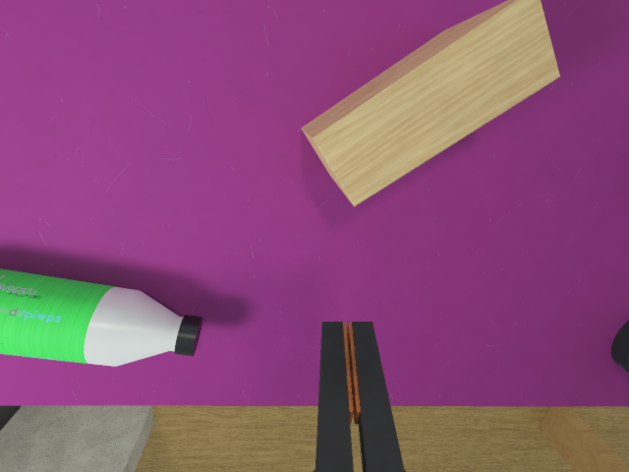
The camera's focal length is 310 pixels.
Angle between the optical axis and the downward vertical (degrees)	23
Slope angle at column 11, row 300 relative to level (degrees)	54
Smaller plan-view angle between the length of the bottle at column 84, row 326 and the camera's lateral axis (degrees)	15
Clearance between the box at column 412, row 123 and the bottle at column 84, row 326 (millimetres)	148
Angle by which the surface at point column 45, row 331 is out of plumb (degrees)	70
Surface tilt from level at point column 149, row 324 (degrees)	56
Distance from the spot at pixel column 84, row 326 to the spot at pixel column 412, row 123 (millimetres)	237
